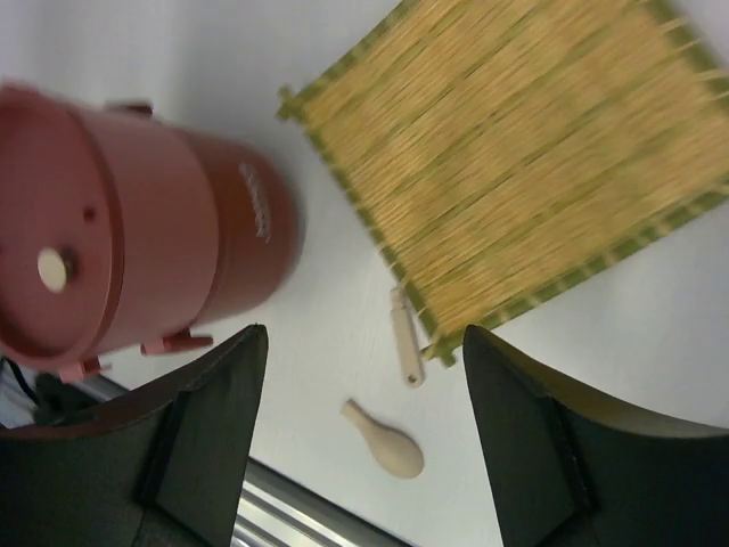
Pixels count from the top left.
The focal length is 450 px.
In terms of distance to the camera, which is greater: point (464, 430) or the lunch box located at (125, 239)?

point (464, 430)

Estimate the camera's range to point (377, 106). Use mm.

309 mm

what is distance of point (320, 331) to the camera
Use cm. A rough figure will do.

36 cm

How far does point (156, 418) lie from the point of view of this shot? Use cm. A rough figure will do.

8 cm

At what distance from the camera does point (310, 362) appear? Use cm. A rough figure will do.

36 cm

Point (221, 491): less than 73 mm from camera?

no

